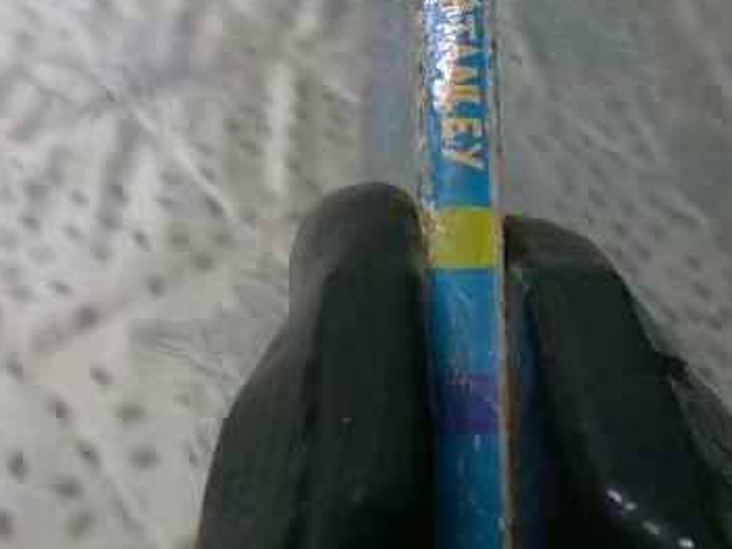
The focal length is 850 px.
Comparing the spot at <514, 146> and the spot at <340, 211>, the more distant object is the spot at <514, 146>.
From the lens, the thin blue-and-yellow picture book at <452, 165> is about 0.080 m away.
Measured in 3D, the distance from the spot at <30, 15> to the thin blue-and-yellow picture book at <452, 165> is 0.385 m.
Of the spot at <11, 80> and the spot at <468, 132>, the more remote from the camera is the spot at <11, 80>.
The distance between the lens and the spot at <30, 15> is 0.405 m.
Measured from the camera, the spot at <383, 379> is 0.062 m away.
